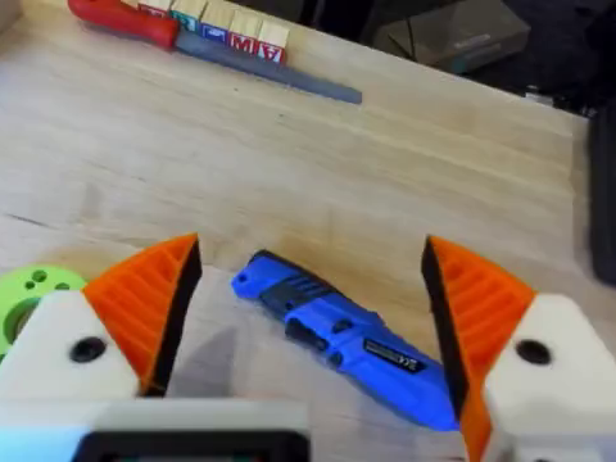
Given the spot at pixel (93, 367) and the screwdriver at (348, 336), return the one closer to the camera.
The spot at pixel (93, 367).
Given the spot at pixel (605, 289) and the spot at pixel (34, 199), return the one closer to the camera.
The spot at pixel (34, 199).
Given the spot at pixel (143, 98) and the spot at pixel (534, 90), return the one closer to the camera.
The spot at pixel (143, 98).
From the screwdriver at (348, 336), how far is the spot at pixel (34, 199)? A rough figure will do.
0.28 m.
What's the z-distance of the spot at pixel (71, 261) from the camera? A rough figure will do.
0.37 m.
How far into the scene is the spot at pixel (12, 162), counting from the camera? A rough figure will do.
0.39 m.
